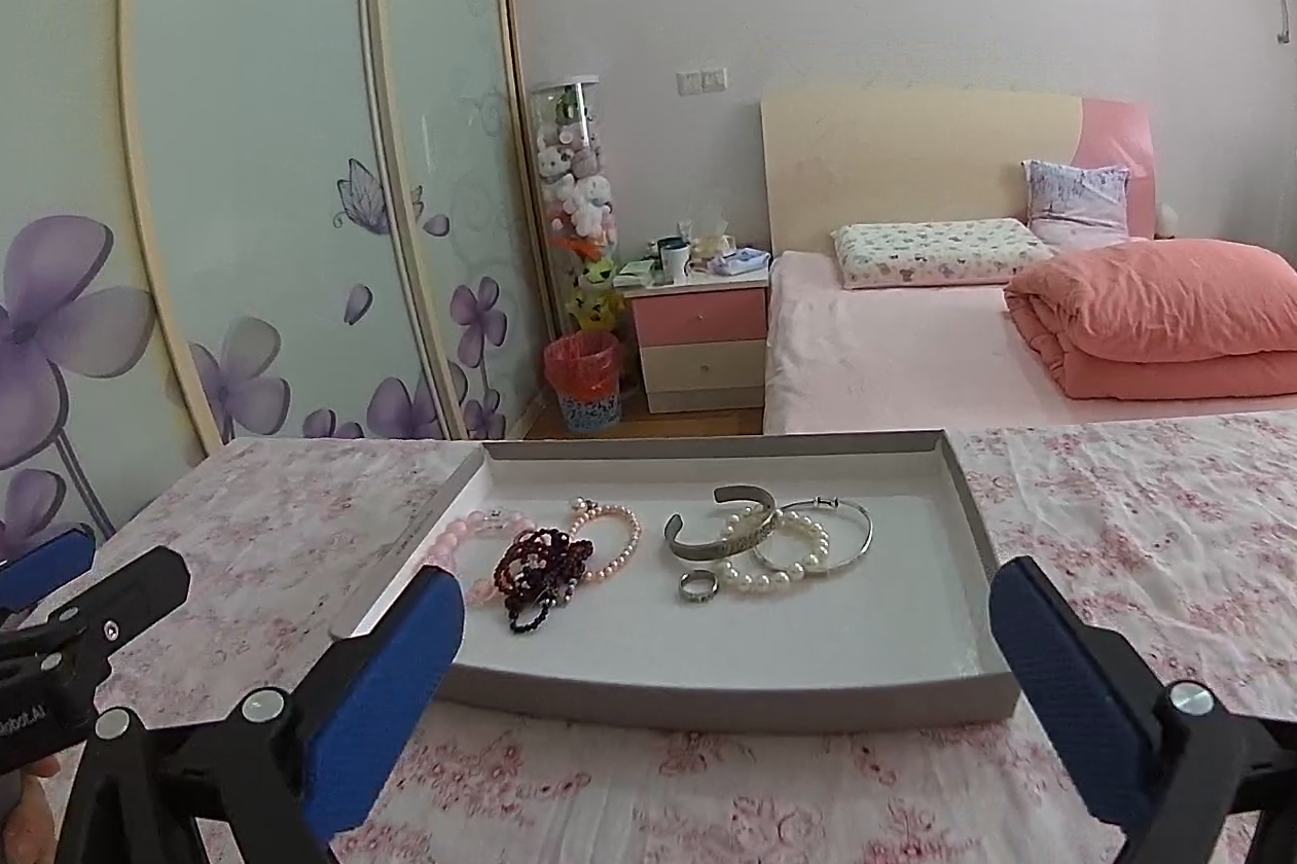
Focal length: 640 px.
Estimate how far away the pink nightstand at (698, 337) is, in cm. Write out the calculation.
Physical span ≈ 46.8 cm
Edges: (694, 274), (703, 409)
Span in the image = √((703 − 694)² + (409 − 274)²) = 135 px
Distance = focal length × physical span ÷ span in the image = 640 × 46.8 ÷ 135 = 221.9 cm
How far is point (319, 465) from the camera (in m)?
0.507
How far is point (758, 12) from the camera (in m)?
1.975
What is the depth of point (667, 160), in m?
2.219
